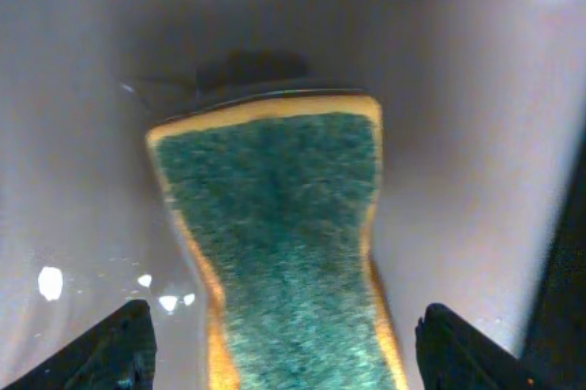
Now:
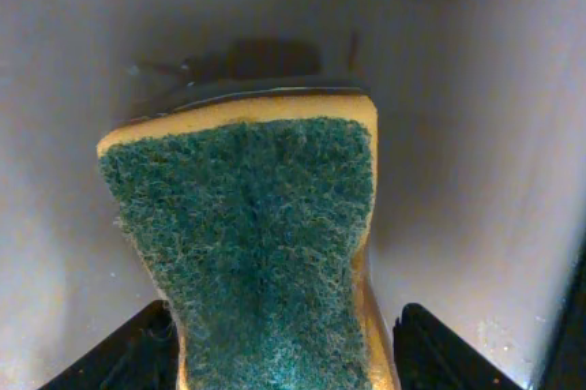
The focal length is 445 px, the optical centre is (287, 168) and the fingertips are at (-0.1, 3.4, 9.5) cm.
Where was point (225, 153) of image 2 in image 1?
[256, 143]
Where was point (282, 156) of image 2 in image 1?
[303, 144]
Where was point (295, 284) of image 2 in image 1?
[313, 252]
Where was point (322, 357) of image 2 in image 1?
[338, 314]
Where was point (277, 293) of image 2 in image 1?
[298, 262]
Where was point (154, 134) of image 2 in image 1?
[198, 127]
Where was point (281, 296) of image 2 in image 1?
[301, 264]
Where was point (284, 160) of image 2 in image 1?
[304, 148]
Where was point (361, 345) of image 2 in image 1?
[370, 303]
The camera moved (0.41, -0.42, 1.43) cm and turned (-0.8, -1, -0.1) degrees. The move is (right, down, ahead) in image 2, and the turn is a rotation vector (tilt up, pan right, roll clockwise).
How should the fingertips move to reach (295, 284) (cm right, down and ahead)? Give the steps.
Same point in image 1: (313, 252)
Lens distortion: small
With the camera's turn undone = (313, 252) rotated by (0.8, 1, 0.1) degrees = (321, 246)
Shift in y = 246 - 284 = -38 px
Pixels from centre = 246 - 168 = 78 px
Depth = (focal length * move down - pixels from centre * move ahead) / shift = (445 * (-0.42) - 78 * 1.43) / (-38) = (-186.9 - 111.54) / (-38) = -298.44 / (-38) = 7.9 cm
Right of the camera = (x - centre x) * depth / focal length = (295 - 287) * 7.9 / 445 = 0.1 cm
Down from the camera = (y - centre y) * depth / focal length = (284 - 168) * 7.9 / 445 = 2.1 cm
Offset = (right, down, depth) - fingertips = (0.1, 2.1, 7.9) - (-0.1, 3.4, 9.5) = (0.2, -1.3, -1.6) cm
Between the fingers? no
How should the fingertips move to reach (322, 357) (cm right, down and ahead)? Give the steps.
Same point in image 1: (338, 314)
Lens distortion: small
With the camera's turn undone = (338, 314) rotated by (0.8, 1, 0.1) degrees = (345, 308)
Shift in y = 308 - 357 = -49 px
Pixels from centre = 308 - 168 = 140 px
Depth = (focal length * move down - pixels from centre * move ahead) / shift = (445 * (-0.42) - 140 * 1.43) / (-49) = (-186.9 - 200.2) / (-49) = -387.1 / (-49) = 7.9 cm
Right of the camera = (x - centre x) * depth / focal length = (322 - 287) * 7.9 / 445 = 0.6 cm
Down from the camera = (y - centre y) * depth / focal length = (357 - 168) * 7.9 / 445 = 3.4 cm
Offset = (right, down, depth) - fingertips = (0.6, 3.4, 7.9) - (-0.1, 3.4, 9.5) = (0.7, 0.0, -1.6) cm
Between the fingers? yes
